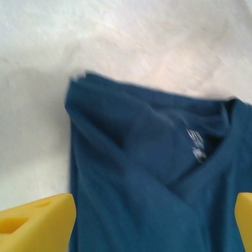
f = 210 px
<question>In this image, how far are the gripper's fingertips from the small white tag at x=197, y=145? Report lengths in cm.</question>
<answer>14.5</answer>
